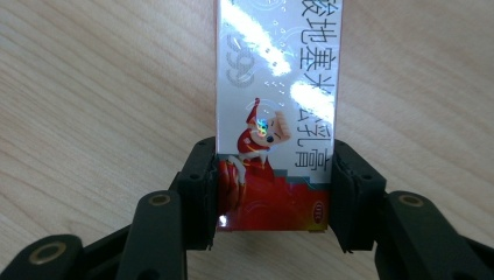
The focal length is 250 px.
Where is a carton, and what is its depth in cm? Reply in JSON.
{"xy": [276, 88], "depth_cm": 8.0}
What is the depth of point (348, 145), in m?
0.109
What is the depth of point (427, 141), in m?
0.109
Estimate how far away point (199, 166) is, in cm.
7.8
